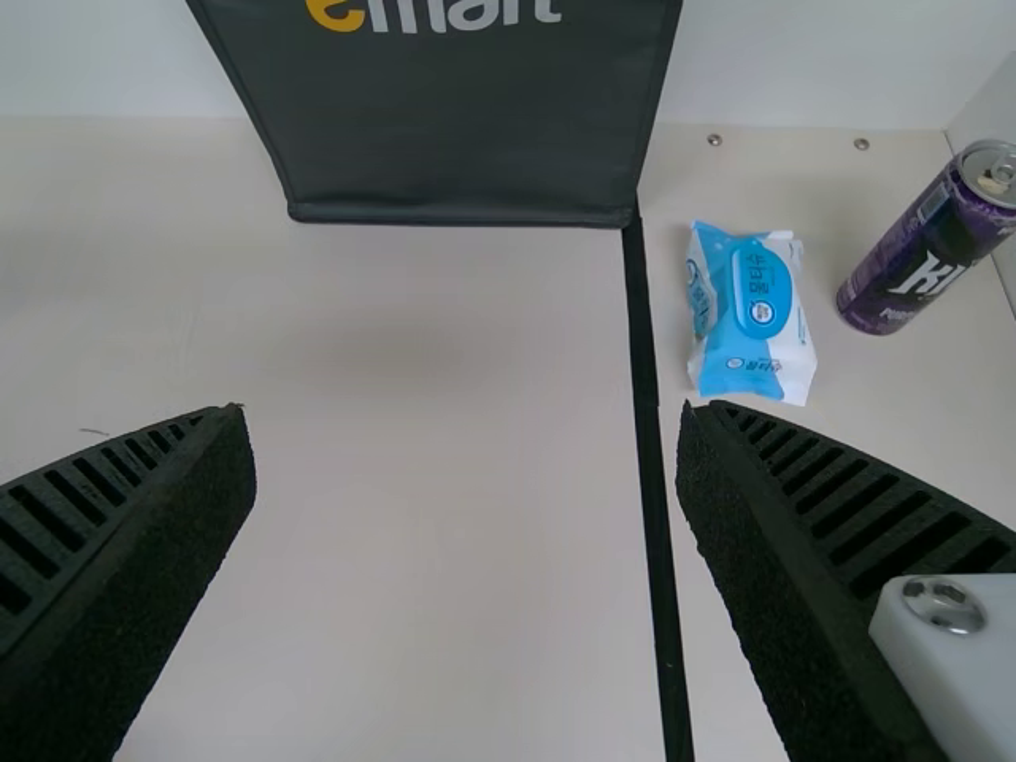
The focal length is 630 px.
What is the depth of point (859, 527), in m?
0.077
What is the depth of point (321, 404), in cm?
46.4
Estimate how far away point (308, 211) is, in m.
0.525
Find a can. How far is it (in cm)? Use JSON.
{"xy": [961, 218], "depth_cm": 37.9}
